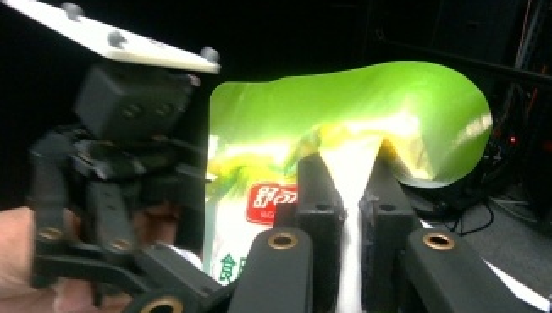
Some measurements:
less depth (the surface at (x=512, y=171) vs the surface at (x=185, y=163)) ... The surface at (x=185, y=163).
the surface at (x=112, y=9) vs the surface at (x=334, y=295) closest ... The surface at (x=334, y=295).
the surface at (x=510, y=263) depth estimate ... 5 ft.
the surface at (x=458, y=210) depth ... 6 ft.
